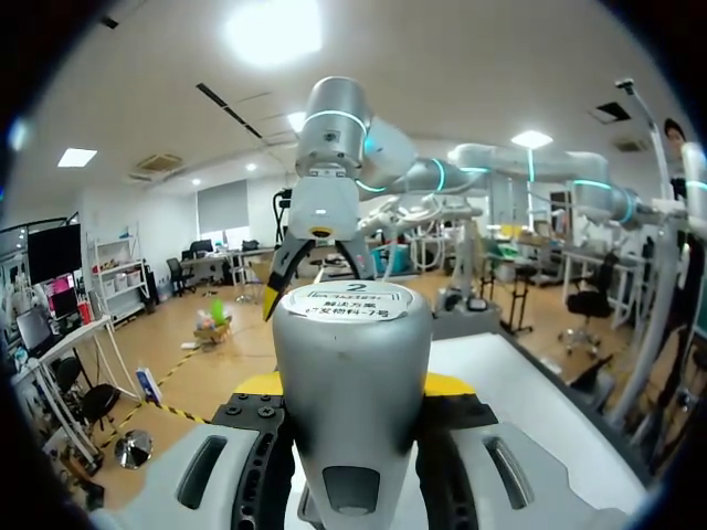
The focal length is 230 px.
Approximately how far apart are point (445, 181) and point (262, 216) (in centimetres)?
508.3

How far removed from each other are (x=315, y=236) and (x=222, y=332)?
252.3 cm

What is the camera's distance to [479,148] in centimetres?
55.0

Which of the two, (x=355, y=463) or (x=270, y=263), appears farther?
(x=270, y=263)

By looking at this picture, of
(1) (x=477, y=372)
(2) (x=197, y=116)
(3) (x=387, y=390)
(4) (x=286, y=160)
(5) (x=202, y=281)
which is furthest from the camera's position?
(5) (x=202, y=281)

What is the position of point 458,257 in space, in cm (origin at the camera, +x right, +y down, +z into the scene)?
(100.4, -15.6, 221.3)

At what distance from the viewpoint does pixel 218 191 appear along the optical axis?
15.096 ft

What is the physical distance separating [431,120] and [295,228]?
3532 millimetres

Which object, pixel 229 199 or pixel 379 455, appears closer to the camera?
pixel 379 455

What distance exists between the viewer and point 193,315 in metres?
2.961

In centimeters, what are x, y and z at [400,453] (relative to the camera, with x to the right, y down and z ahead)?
(1.6, 6.8, 6.8)

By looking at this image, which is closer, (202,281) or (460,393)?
(460,393)

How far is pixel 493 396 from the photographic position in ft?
1.213

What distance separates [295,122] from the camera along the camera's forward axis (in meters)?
2.531

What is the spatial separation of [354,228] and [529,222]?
5.359m

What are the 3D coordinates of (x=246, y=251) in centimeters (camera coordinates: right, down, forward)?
(-243.2, -47.8, 464.8)

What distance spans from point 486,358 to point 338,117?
0.607 m

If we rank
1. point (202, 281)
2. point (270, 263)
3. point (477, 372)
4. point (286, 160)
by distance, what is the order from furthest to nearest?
point (202, 281) > point (286, 160) > point (270, 263) > point (477, 372)

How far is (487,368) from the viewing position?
0.467 metres

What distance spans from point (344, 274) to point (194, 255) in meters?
4.848

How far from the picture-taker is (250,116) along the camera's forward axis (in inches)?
85.69

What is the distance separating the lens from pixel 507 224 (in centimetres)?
410.4

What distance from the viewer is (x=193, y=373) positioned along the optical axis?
62.43 inches
